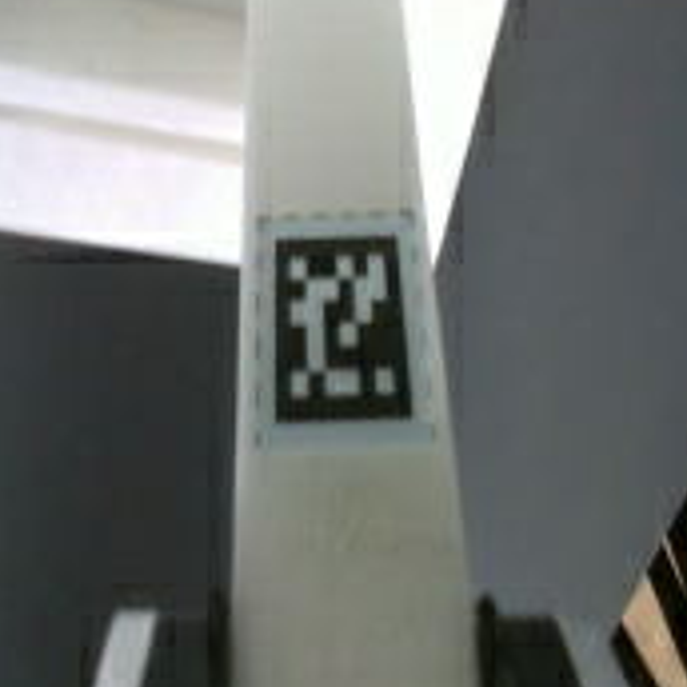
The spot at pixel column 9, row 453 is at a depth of 0.237 meters.
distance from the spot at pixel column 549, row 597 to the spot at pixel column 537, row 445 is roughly 0.076 meters
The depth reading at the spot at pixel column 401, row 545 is 0.075 meters.
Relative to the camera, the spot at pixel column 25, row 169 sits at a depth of 0.156 meters.
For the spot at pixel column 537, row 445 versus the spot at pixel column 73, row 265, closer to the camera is the spot at pixel column 73, row 265.
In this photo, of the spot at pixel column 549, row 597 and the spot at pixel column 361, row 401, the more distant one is the spot at pixel column 549, row 597.
